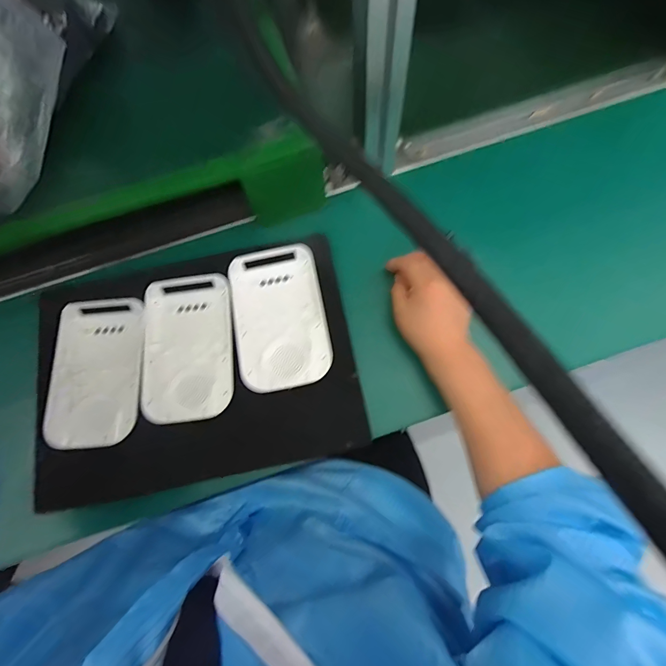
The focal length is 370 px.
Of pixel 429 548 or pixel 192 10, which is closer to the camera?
pixel 429 548

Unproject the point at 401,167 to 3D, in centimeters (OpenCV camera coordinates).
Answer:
(8.8, -21.1, 47.6)

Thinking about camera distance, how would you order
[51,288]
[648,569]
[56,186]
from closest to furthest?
[56,186]
[51,288]
[648,569]

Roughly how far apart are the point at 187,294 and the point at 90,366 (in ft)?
0.438

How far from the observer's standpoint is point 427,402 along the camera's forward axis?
400 millimetres

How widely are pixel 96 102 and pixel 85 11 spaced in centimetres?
10.3

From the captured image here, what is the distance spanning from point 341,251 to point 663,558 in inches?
67.16

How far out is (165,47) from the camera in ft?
1.496

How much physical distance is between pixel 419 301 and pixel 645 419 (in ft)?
5.163

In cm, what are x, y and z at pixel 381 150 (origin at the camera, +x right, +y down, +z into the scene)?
(5.6, -21.1, 43.2)

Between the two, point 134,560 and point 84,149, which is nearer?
point 134,560

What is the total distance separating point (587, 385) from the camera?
146.9 centimetres

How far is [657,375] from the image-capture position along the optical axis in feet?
4.367

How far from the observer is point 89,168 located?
16.44 inches

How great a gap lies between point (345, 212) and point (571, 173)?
1.088 feet

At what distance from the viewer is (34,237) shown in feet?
1.255

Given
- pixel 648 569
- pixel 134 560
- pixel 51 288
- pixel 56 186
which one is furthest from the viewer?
pixel 648 569

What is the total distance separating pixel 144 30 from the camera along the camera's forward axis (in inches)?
16.97

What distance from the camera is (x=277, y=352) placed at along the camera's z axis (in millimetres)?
412

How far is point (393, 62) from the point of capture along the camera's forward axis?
0.338 meters

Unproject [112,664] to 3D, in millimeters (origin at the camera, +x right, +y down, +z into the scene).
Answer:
(-114, 172, 194)

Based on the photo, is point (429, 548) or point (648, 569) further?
point (648, 569)

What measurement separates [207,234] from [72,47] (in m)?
0.222
